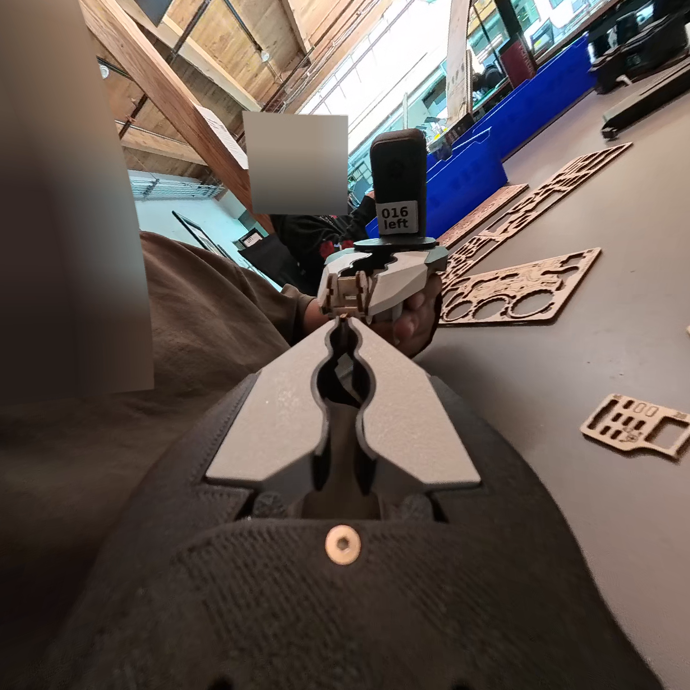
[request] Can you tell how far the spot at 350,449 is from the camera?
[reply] 10.4 inches
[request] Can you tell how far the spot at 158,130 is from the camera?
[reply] 146.9 inches
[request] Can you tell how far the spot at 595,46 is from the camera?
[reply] 74.4 inches
